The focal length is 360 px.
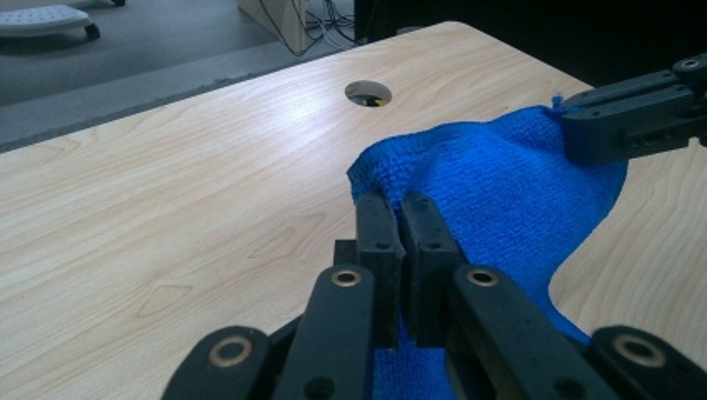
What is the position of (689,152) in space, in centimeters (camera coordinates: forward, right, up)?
(36.5, 34.1, 4.9)

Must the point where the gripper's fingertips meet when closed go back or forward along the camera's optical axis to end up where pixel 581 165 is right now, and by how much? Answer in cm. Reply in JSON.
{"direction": "forward", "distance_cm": 3.7}

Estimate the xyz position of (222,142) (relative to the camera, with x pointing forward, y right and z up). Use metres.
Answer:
(0.304, -0.111, 0.049)

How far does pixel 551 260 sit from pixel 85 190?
0.29 m

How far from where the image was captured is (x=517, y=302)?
0.06 metres

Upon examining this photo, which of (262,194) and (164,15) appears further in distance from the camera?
(164,15)

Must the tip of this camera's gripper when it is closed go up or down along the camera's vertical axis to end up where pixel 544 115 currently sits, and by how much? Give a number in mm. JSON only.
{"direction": "up", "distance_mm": 43}

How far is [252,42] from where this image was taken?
1597 mm

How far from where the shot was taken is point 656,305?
241mm

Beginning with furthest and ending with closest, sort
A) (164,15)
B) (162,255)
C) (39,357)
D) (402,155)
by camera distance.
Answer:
(164,15)
(162,255)
(39,357)
(402,155)

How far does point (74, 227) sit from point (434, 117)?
308 millimetres

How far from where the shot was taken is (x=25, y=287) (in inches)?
8.13

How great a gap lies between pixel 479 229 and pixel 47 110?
1500 millimetres

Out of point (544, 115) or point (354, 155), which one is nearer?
point (544, 115)

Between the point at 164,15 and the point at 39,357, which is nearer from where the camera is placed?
the point at 39,357

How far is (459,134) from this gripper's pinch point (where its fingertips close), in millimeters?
44

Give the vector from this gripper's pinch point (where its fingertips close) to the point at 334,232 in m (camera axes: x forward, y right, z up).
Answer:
(0.141, -0.023, -0.015)

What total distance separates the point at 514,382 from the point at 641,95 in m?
0.15

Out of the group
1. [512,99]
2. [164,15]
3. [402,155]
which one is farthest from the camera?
[164,15]

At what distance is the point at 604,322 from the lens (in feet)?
0.75

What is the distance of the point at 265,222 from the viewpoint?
254mm

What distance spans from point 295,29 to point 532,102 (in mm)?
1398

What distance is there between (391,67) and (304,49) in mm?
1335

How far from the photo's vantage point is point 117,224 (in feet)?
0.79

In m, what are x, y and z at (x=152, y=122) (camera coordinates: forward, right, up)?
(0.312, -0.175, 0.068)

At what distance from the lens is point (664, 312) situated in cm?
23.8

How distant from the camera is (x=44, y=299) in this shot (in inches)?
8.00
